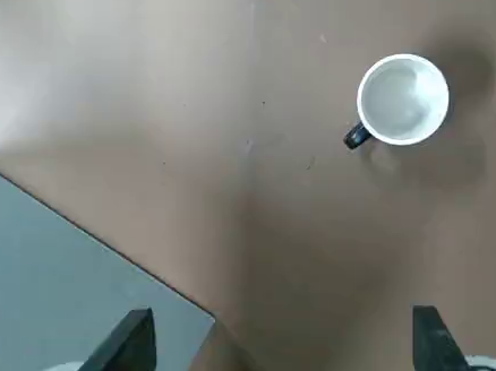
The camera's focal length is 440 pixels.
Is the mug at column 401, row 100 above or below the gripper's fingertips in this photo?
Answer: above
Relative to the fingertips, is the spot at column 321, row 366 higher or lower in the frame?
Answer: lower
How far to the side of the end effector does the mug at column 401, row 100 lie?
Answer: 11.8 centimeters to the right
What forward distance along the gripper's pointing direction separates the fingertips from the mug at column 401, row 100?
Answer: 39.8 centimeters
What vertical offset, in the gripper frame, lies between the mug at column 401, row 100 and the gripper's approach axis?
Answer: 8.1 centimeters up
